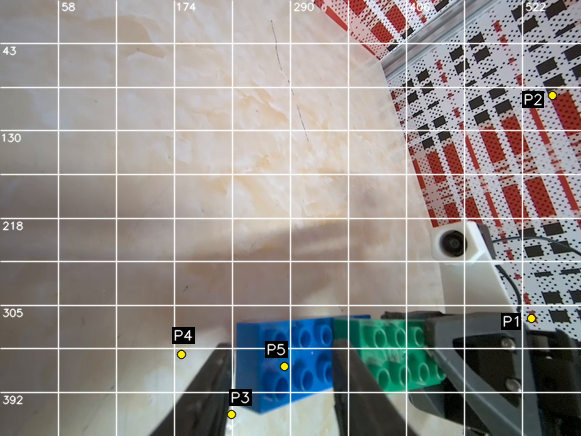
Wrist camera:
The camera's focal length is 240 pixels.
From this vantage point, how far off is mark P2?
43.6 cm.
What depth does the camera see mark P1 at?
Roughly 47.3 cm from the viewpoint.
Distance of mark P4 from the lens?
About 13.4 cm from the camera.
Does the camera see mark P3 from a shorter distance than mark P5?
no
